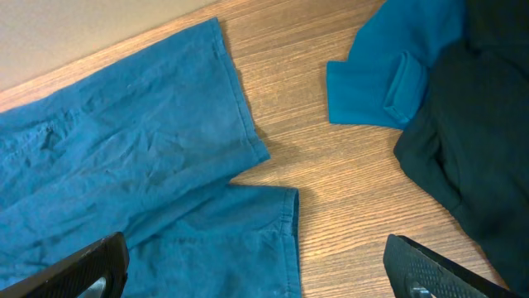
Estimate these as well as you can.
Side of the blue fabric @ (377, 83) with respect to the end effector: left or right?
right
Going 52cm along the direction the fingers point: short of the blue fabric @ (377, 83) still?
no
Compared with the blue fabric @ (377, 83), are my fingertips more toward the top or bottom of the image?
bottom
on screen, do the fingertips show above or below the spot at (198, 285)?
above
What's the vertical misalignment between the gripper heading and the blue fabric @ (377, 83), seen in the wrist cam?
up 1.2cm
